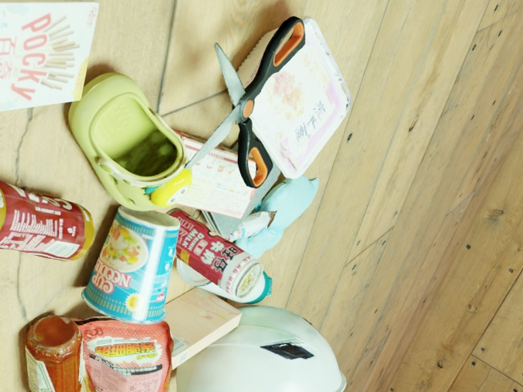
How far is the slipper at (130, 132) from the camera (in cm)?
68.7
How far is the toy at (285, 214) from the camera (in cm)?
108.2
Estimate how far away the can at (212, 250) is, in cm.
86.1
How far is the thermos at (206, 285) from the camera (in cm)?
103.3
